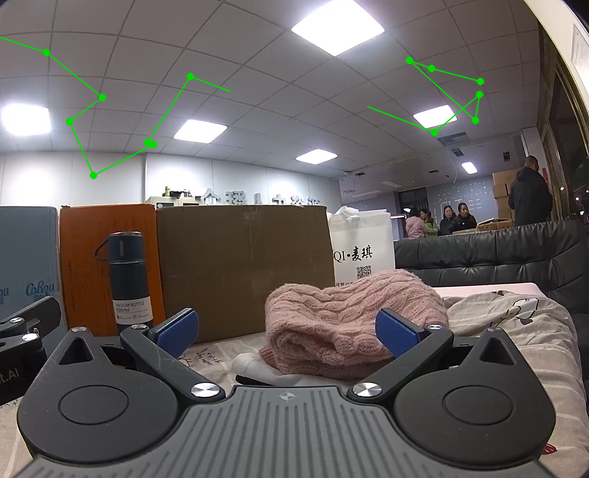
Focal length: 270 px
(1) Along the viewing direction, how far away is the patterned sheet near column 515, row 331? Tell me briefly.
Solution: It's about 10.3 in away.
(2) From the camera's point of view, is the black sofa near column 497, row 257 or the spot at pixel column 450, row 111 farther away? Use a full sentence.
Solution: The farther one is the spot at pixel column 450, row 111.
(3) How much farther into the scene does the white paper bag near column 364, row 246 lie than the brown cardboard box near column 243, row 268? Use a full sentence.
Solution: The white paper bag near column 364, row 246 is 7.8 in farther back.
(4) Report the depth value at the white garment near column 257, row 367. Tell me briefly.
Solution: That's 10.1 in.
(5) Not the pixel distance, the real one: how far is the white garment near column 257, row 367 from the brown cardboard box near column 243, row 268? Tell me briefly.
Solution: They're about 12.8 in apart.
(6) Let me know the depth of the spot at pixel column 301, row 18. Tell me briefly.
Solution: Its depth is about 61.7 in.
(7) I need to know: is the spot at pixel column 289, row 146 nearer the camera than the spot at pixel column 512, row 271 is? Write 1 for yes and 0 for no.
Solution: 0
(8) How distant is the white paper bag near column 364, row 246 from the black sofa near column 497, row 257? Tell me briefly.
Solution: Around 42.8 in.
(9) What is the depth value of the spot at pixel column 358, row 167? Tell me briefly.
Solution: About 220.8 in.
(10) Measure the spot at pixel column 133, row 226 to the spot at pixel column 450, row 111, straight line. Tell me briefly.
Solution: I'd say 154.6 in.
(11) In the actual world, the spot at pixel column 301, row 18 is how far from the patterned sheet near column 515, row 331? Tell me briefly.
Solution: My estimate is 89.1 in.
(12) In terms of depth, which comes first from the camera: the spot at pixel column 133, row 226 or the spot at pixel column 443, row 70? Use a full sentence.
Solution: It looks like the spot at pixel column 133, row 226 is nearer.
